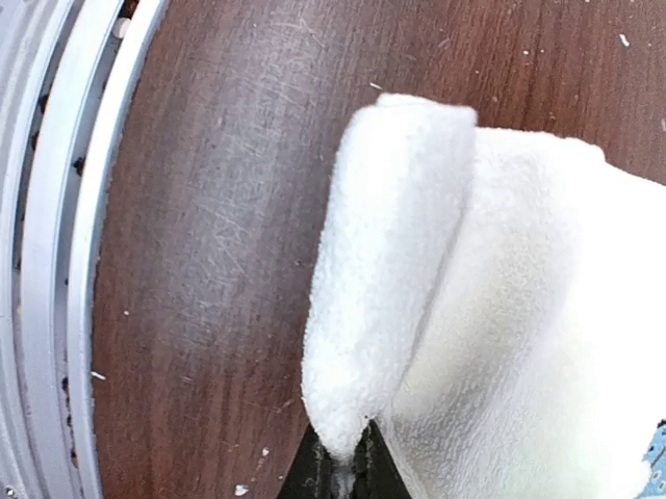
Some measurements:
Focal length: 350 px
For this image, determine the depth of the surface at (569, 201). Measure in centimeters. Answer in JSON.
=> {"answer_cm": 9.0}
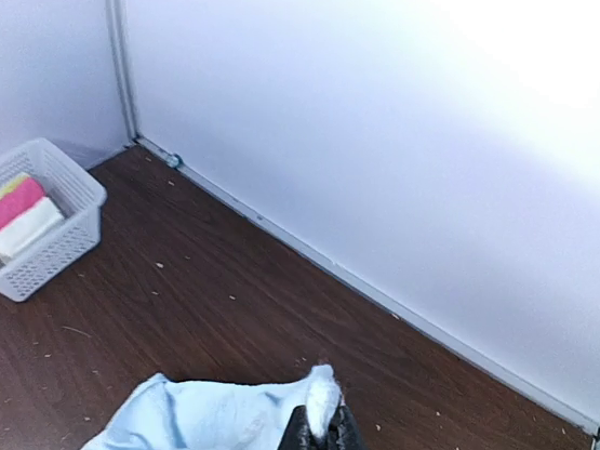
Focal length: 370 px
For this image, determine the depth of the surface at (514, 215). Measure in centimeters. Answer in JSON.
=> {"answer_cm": 37.2}
